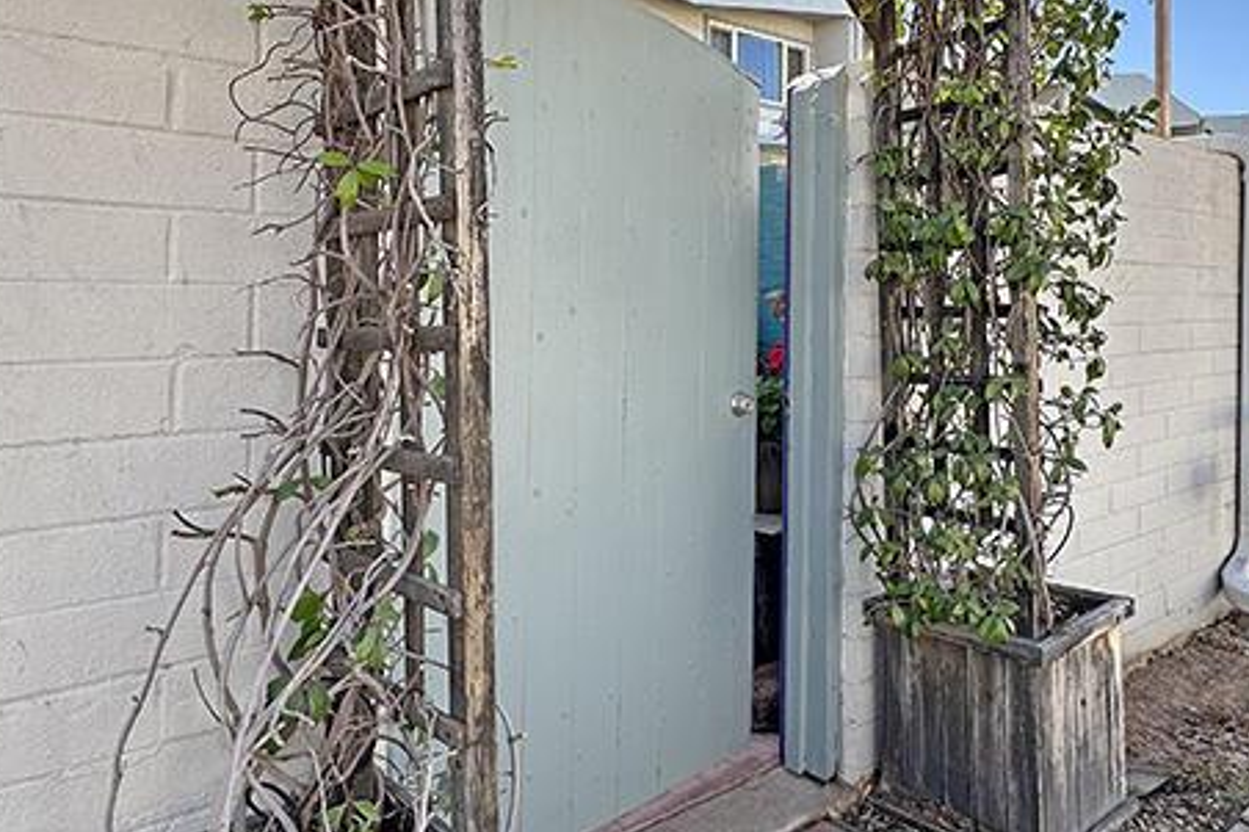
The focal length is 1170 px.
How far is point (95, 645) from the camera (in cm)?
160.9
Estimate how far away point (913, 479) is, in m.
2.559
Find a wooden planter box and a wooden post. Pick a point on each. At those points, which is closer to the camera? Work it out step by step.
Wooden planter box: at (1012, 728), depth ≈ 247.0 cm
Wooden post: at (465, 222), depth ≈ 149.5 cm
Compare the depths: 149.5 < 247.0
Closer to the camera: wooden post
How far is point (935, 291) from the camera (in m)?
2.635
